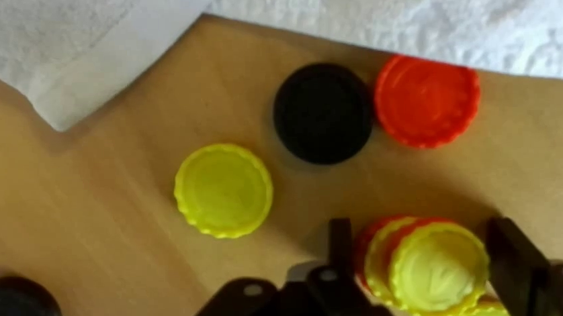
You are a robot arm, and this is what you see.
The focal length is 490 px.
> Please tell me the depth of the white cloth near x=410, y=4 as seen from the camera.
The camera is 5 inches from the white cloth near x=410, y=4.
> please estimate depth for the red disc near x=428, y=101
6 inches, roughly.
> Which object, pixel x=500, y=23 or the table near x=114, y=217, has more distance to the camera?
The table near x=114, y=217 sits farther back.
> The stacked discs near x=437, y=272 — depth?
6 inches.
> Which one is less deep in the scene, pixel x=99, y=166 or pixel x=385, y=13?
The closer one is pixel x=385, y=13.
> Is pixel x=13, y=180 more remote from the camera than the black disc near x=324, y=114?
yes
